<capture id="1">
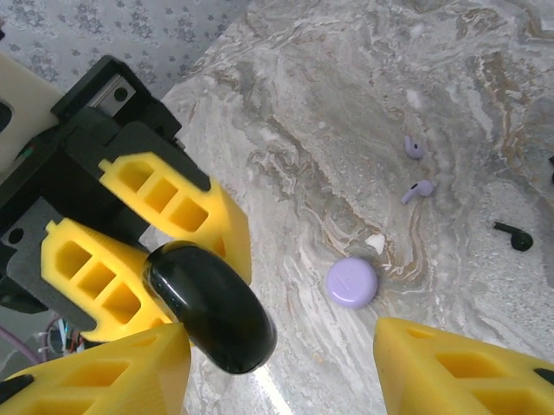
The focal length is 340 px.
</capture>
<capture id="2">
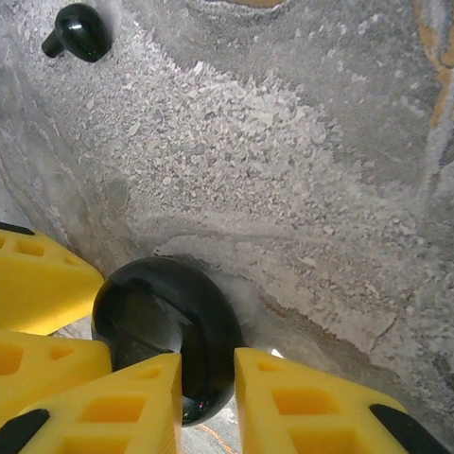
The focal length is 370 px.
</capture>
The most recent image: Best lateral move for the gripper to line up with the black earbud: left.
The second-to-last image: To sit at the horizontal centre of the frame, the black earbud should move left.
